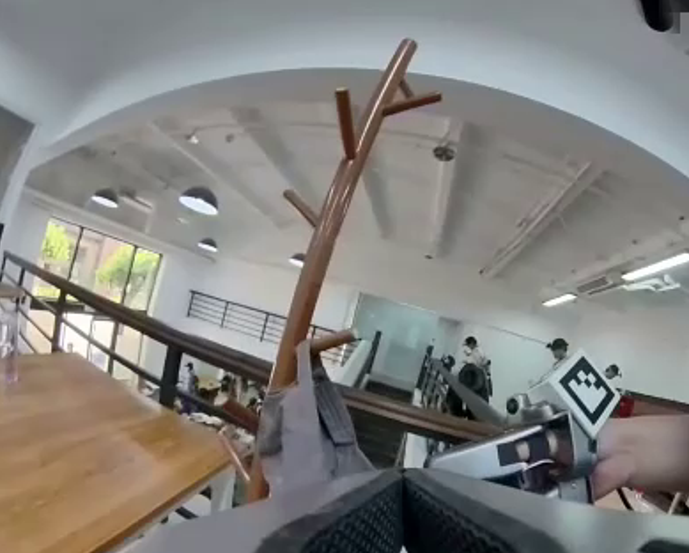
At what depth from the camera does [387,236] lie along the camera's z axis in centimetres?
552.1

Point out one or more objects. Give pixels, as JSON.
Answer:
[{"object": "rack", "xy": [340, 188]}, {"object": "cap", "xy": [305, 433]}]

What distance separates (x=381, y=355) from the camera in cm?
538.3

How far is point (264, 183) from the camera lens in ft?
15.856

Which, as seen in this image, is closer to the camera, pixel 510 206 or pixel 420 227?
pixel 510 206

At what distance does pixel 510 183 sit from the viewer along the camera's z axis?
109.63 inches

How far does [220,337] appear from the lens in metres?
6.141

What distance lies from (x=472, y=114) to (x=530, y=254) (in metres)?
3.846

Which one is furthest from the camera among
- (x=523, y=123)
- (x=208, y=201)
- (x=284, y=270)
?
(x=284, y=270)

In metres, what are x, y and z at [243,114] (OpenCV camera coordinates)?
(-1.290, -2.039, 3.268)

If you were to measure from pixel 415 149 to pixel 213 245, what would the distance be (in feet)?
16.177

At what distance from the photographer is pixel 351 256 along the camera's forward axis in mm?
5706

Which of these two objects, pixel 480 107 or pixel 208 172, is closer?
pixel 480 107

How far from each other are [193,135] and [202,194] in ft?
4.980

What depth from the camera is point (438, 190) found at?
11.740ft

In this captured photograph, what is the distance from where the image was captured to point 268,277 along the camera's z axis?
608.9 cm

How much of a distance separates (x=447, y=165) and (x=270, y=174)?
283.1cm

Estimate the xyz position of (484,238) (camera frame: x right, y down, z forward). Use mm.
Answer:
(2234, -705, 4067)
